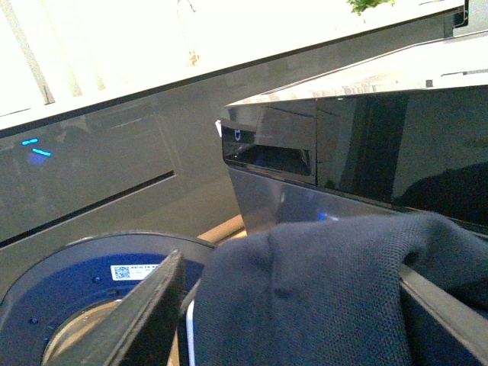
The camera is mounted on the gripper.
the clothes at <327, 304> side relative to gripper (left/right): Right.
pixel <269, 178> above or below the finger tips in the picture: Above.
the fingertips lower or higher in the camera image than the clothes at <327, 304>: Higher.
